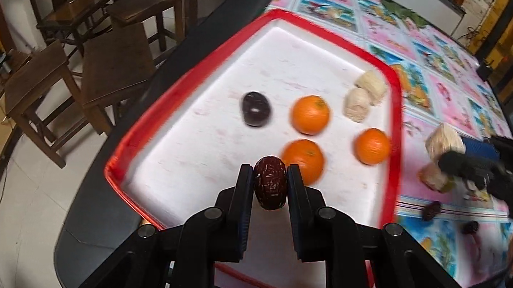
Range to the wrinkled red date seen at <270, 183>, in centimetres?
11.2 centimetres.
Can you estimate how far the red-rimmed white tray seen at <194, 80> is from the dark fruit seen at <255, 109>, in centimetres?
6.2 centimetres.
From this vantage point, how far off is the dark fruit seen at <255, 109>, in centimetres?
18.3 centimetres.
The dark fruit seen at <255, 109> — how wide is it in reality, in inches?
1.0 inches.
